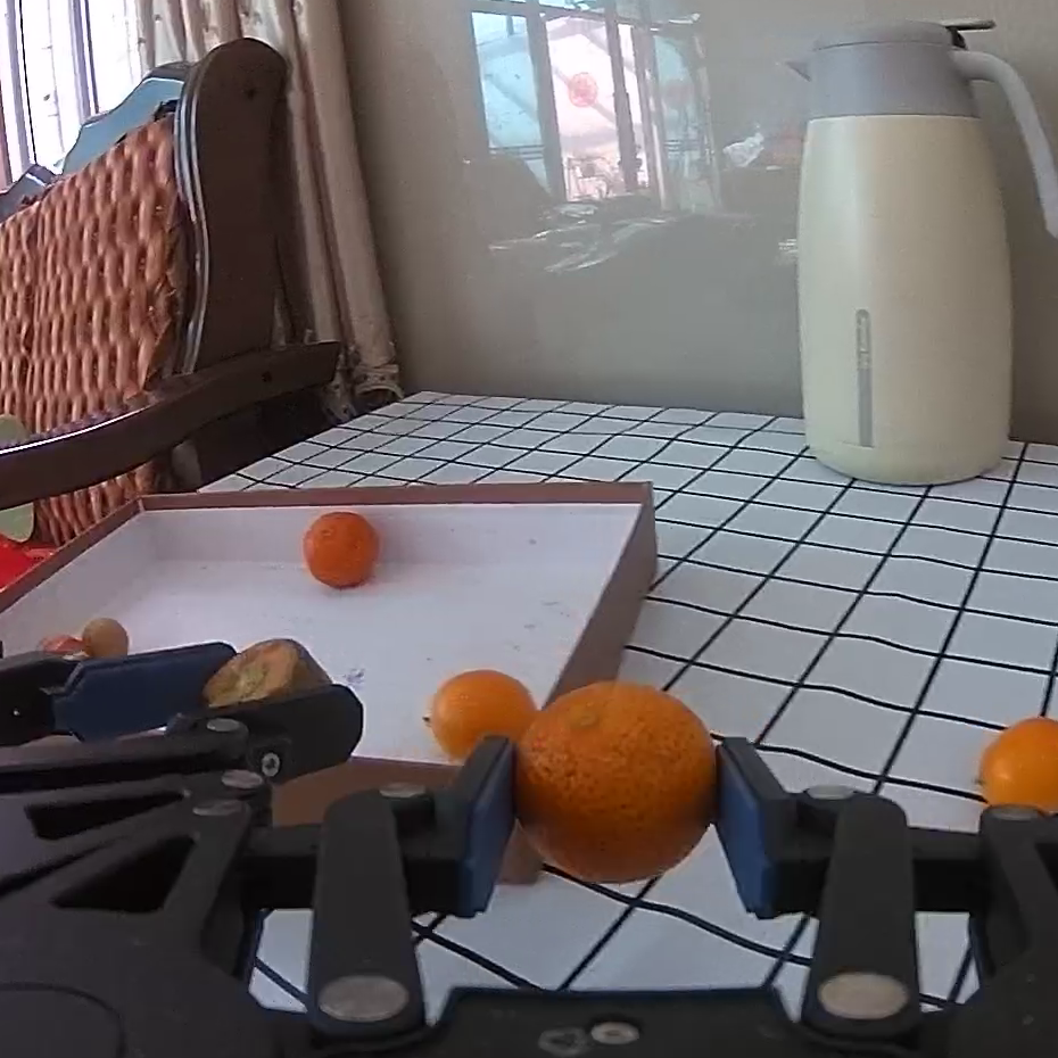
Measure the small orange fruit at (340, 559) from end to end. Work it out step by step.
Actual size ≈ 3.9 cm
Edge pixels: (340, 512), (340, 587)
Apparent size = 587 − 512 = 75 px
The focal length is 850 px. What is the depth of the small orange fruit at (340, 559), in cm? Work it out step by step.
Depth = focal length × actual size ÷ apparent size = 850 × 3.9 ÷ 75 = 44.2 cm
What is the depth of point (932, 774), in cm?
26.2
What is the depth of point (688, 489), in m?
0.51
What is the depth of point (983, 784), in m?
0.23
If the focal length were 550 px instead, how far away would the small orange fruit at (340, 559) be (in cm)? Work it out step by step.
Depth = focal length × actual size ÷ apparent size = 550 × 3.9 ÷ 75 = 28.6 cm
